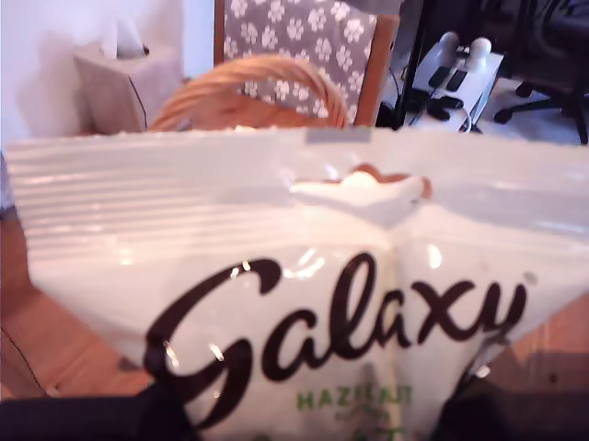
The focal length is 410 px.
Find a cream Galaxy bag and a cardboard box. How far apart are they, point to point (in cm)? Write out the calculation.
Cream Galaxy bag: at (309, 296), depth ≈ 6.7 cm
Cardboard box: at (127, 91), depth ≈ 56.5 cm
Difference in the image plane ≈ 30.4 cm
Depth difference = 56.5 − 6.7 = 49.8 cm
Total distance = √(difference in the image plane² + depth difference²) = √(30.4² + 49.8²) = 58.3 cm
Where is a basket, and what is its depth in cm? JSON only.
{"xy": [234, 107], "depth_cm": 74.1}
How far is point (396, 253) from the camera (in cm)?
7.3
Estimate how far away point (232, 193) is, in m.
0.072
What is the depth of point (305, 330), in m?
0.067
